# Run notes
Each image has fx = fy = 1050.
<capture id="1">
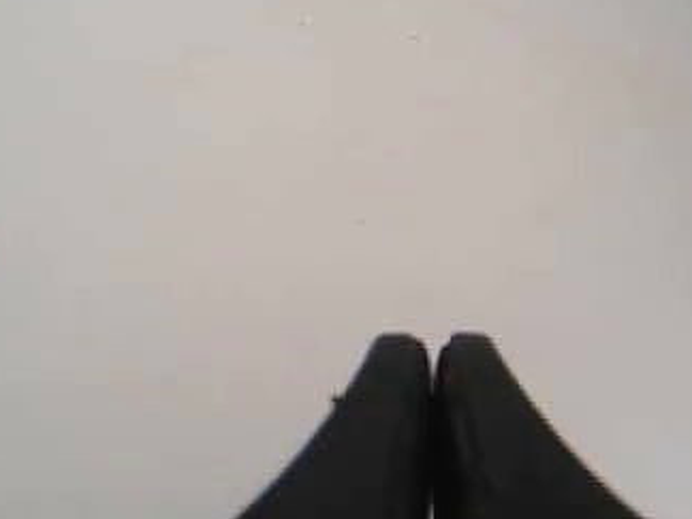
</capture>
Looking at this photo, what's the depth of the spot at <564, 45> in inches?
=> 21.7 in
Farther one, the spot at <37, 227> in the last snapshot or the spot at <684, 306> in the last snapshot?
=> The spot at <37, 227> in the last snapshot
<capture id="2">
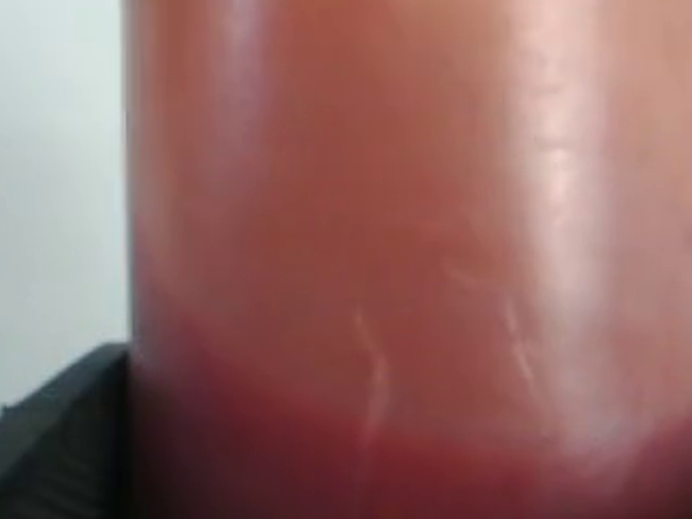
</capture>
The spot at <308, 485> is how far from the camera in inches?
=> 3.6 in
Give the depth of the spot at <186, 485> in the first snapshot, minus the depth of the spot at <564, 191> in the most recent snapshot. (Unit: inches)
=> 10.6 in
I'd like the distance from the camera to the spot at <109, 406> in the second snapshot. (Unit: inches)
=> 4.2 in
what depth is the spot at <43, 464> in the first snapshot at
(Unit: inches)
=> 14.6 in
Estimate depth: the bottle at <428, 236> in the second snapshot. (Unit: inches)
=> 3.4 in
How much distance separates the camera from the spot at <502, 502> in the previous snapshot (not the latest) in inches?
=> 3.2 in
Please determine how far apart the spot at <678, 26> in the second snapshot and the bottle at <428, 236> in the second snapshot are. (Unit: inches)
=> 1.2 in
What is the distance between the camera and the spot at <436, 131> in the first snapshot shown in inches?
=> 19.7 in
